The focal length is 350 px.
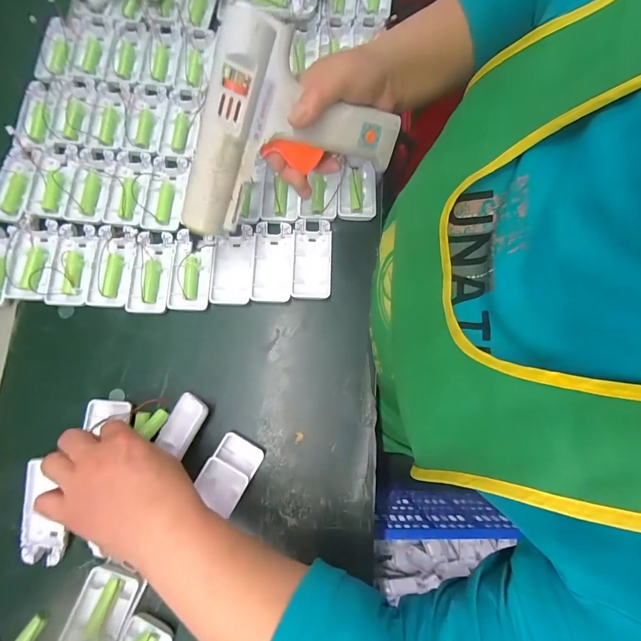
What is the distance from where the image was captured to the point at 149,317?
38.8 centimetres

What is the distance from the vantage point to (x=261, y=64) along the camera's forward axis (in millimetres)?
256

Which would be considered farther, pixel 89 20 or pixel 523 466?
pixel 89 20

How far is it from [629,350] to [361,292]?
263 mm

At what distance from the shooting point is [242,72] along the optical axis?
0.854 ft

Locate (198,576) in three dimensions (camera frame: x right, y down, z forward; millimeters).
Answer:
(-83, 174, 235)

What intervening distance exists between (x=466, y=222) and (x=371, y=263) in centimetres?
16.4

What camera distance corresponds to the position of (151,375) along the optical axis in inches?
14.91

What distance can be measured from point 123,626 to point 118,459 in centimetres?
16.9

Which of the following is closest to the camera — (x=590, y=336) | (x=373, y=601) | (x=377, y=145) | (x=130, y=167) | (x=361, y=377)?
(x=590, y=336)

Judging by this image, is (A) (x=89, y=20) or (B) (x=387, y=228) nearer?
(B) (x=387, y=228)

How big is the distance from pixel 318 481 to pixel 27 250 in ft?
1.384

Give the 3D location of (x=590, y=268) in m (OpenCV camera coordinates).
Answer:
(0.139, -0.027, 0.178)

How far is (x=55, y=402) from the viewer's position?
0.372 metres

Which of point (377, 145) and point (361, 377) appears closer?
point (377, 145)

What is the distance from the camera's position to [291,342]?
15.33 inches

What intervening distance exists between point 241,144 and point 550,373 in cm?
27.4

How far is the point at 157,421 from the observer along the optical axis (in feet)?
1.163

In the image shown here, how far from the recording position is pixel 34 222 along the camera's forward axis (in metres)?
0.400

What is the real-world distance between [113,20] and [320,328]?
0.503 metres

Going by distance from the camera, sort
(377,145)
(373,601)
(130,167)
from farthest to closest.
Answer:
(130,167) > (377,145) > (373,601)

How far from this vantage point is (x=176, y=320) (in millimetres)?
387

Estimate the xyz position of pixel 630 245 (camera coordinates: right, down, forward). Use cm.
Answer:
(14.6, -3.5, 16.2)
